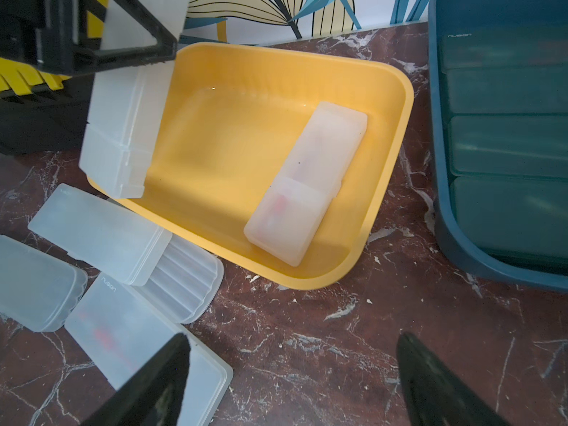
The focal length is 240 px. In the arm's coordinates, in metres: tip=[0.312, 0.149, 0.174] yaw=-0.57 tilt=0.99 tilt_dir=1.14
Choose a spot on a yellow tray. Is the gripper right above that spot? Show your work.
Yellow tray: pixel (245, 95)
Going straight down, the gripper lands at: (325, 350)
Error right in the image ≈ -0.107 m
Error up in the image ≈ 0.334 m
Image right, in the arm's axes = (cos(yaw), sin(yaw)) = (cos(-0.57), sin(-0.57)) = (0.842, -0.540)
Image up, in the arm's axes = (-sin(yaw), cos(yaw)) = (0.540, 0.842)
Move = error right × image right + error up × image up = -0.107 × (0.842, -0.540) + 0.334 × (0.540, 0.842) = (0.090, 0.339) m
New position = tip + move = (0.312, 0.149) + (0.090, 0.339) = (0.402, 0.488) m
Distance to move = √(0.090² + 0.339²) = 0.351 m
Lined up (within 0.02 m)? 0.351 ≥ 0.02, so no
